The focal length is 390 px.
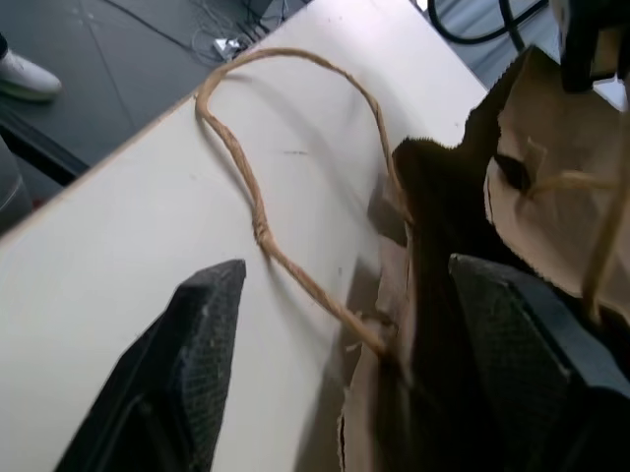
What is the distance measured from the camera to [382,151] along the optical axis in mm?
224

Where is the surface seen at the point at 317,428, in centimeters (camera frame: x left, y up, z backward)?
(-0.1, -5.2, -10.6)

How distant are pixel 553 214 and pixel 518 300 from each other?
0.082 metres

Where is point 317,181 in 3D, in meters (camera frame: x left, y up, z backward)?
(-0.002, 0.024, -0.167)

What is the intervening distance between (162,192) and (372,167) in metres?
0.122

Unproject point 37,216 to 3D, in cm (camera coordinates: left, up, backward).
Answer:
(6.2, 0.5, -8.7)

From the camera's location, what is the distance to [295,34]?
228 mm

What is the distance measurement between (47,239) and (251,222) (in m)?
0.059

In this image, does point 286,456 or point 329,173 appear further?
point 329,173

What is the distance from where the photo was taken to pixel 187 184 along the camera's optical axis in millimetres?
120

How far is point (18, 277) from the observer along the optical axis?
0.078m

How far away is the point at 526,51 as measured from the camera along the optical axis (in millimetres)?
165

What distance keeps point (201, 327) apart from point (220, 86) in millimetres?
118

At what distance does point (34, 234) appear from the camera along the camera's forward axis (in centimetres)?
8.4

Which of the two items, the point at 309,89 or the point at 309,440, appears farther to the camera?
the point at 309,89

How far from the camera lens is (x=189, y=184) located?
0.121 m

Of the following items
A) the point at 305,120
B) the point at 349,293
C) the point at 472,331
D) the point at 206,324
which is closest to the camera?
the point at 206,324

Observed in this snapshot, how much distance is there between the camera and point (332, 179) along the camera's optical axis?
0.175 meters

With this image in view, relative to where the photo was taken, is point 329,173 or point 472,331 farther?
point 329,173

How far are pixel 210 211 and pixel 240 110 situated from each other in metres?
0.057

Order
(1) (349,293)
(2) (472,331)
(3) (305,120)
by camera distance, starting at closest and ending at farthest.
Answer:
(2) (472,331)
(1) (349,293)
(3) (305,120)

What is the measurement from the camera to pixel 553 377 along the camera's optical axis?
0.061 metres

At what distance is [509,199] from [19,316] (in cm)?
14.9
